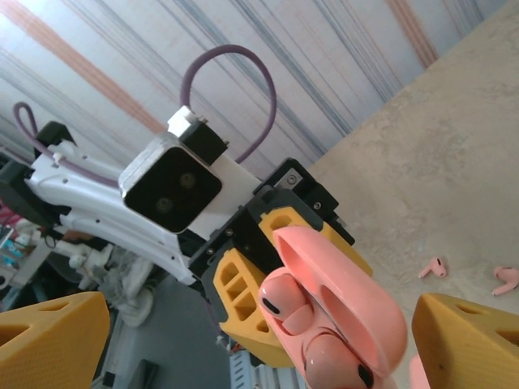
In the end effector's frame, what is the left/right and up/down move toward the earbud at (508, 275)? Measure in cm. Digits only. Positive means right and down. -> [+24.4, +14.0]
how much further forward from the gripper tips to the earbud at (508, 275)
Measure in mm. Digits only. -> 176
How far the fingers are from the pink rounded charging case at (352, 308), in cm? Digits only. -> 2.7
